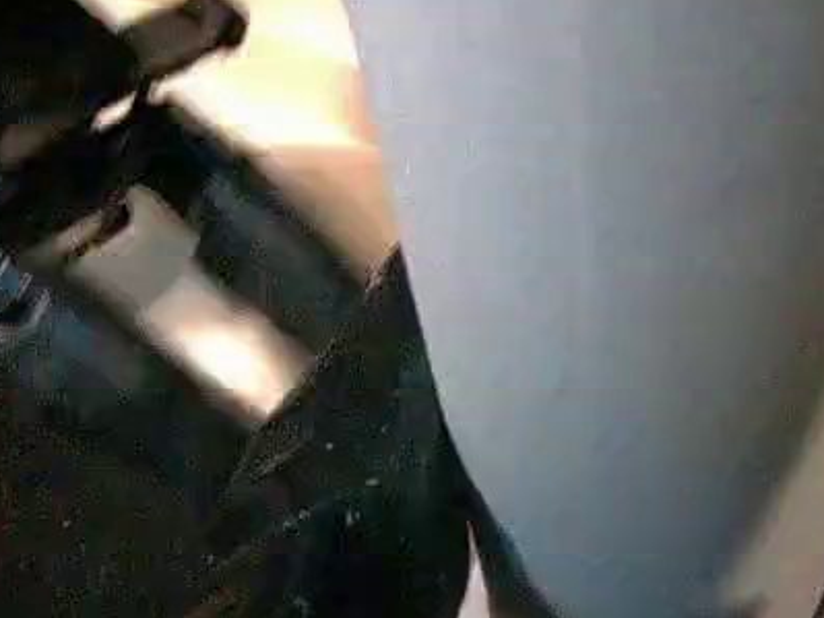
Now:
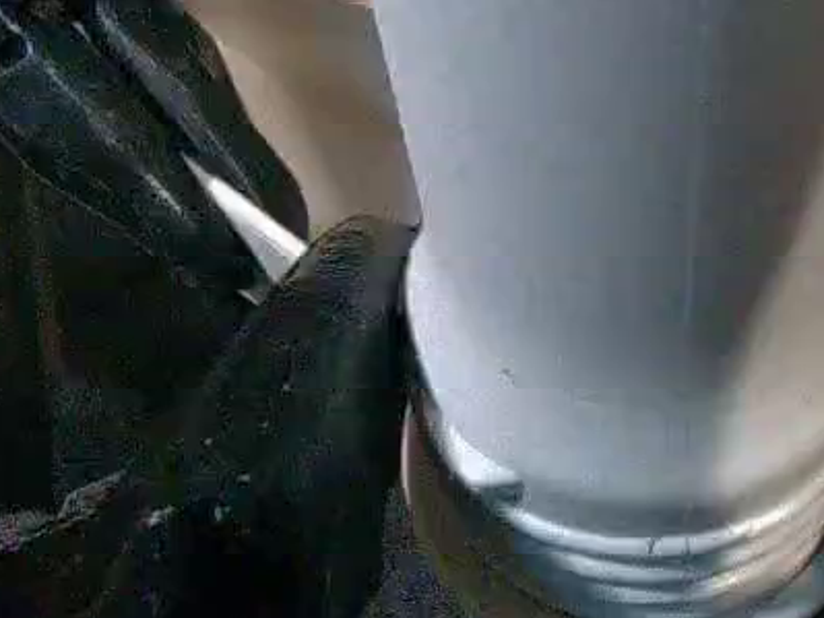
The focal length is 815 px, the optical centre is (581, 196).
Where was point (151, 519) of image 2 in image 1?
on the gripper
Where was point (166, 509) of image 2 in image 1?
on the gripper
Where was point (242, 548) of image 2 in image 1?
on the gripper
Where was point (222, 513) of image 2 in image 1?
on the gripper
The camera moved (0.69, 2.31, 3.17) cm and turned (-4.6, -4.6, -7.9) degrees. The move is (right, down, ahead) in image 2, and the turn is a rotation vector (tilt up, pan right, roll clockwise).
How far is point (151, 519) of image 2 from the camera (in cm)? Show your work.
Same point in image 1: it moves with the camera, so can't triangulate
Depth ~ 5.5 cm
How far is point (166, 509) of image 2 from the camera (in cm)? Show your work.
Same point in image 1: it moves with the camera, so can't triangulate
Depth ~ 5.5 cm
